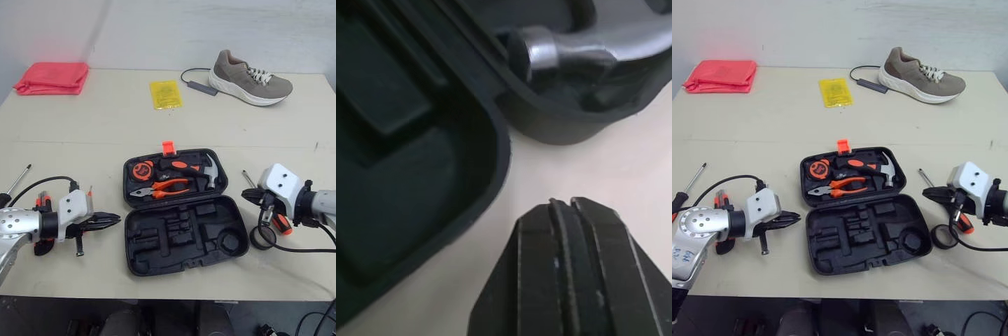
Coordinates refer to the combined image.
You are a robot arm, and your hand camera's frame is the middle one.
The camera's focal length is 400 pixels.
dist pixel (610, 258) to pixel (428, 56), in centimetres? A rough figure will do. 10 centimetres
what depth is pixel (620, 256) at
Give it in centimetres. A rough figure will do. 7 centimetres
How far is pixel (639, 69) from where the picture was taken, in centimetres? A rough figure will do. 16 centimetres
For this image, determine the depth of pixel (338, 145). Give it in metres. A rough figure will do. 0.14 metres
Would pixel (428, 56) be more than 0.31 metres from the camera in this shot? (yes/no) no
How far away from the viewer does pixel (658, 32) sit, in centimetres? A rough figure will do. 16 centimetres
